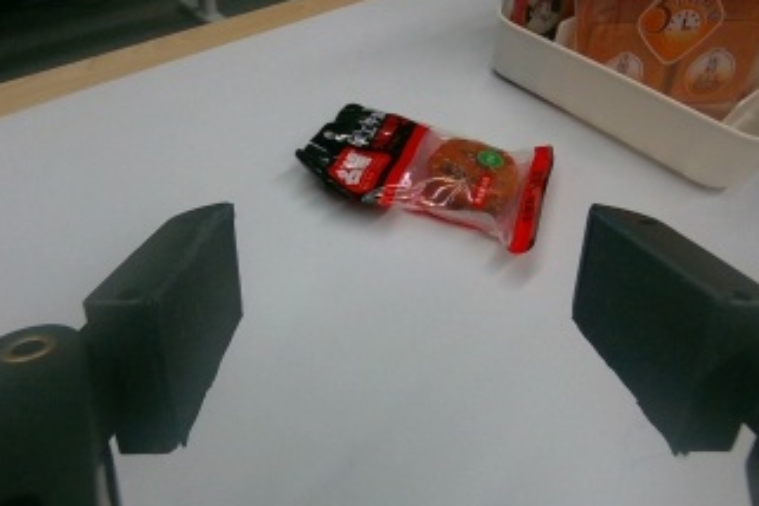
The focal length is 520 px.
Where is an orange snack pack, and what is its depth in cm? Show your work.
Location: (672, 29)
Endpoints: (578, 47), (757, 47)
Size in the image = 757 − 578 = 179 px
Real size ≈ 12.9 cm
Depth = focal length × real size / size in the image = 520 × 12.9 / 179 = 37.5 cm
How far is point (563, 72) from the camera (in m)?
0.39
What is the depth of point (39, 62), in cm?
156.1
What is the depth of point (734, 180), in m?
0.36
